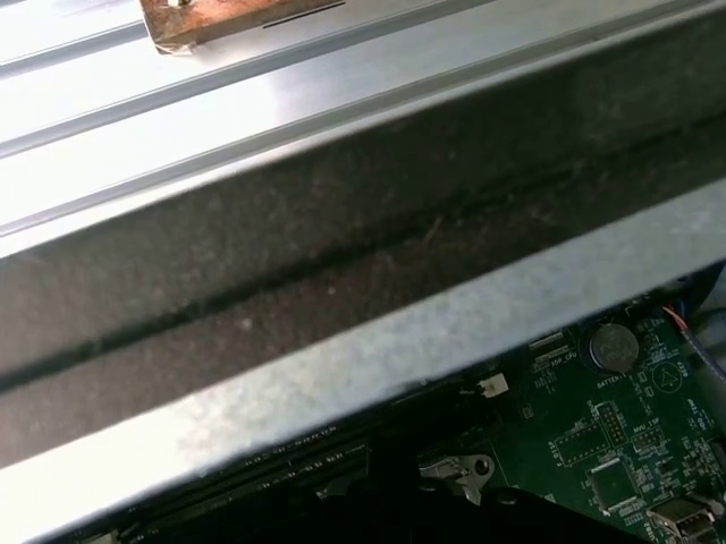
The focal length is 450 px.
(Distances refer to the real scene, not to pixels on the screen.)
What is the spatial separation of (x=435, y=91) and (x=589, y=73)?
0.21 metres

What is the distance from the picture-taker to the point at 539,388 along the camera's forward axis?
0.605ft

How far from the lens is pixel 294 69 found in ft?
0.74

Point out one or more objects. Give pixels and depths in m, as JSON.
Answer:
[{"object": "motherboard", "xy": [613, 465], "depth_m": 0.180}]

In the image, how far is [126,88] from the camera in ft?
0.73

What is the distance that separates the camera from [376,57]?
0.23 meters

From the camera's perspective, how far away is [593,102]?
35 mm

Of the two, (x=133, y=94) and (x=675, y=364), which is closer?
(x=675, y=364)

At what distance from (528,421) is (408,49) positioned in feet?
0.62

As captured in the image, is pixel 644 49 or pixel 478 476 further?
pixel 478 476

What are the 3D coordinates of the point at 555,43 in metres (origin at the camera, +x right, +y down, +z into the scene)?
(0.102, -0.124, 0.235)

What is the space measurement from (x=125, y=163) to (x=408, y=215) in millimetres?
224

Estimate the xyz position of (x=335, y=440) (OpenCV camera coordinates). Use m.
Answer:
(-0.011, 0.064, 0.175)

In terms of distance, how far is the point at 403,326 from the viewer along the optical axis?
32 mm

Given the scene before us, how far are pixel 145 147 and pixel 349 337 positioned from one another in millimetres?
224

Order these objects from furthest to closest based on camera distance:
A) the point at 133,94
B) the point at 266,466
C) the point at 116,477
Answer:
the point at 133,94
the point at 266,466
the point at 116,477

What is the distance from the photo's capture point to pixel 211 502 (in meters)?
0.17

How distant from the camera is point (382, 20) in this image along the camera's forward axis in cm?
23.3
